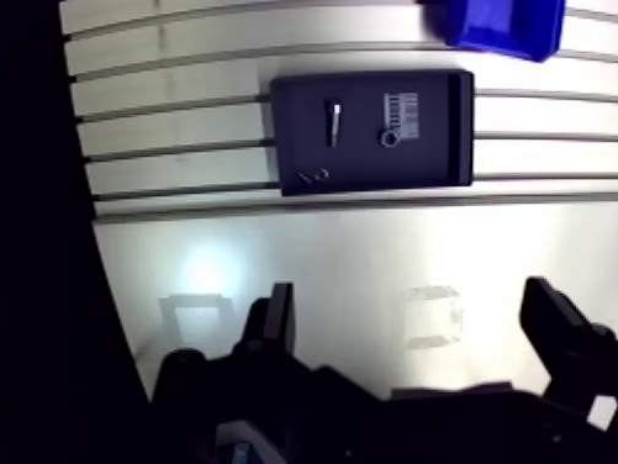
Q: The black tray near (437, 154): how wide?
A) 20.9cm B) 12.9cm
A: B)
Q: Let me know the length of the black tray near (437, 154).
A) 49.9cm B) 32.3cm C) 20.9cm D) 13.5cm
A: C)
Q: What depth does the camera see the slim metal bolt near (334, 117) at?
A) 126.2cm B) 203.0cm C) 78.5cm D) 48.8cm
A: D)
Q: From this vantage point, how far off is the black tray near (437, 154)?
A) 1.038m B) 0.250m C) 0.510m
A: C)
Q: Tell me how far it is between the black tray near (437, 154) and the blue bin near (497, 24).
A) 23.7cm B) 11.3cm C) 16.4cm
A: C)
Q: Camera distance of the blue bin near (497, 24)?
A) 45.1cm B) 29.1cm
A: A)
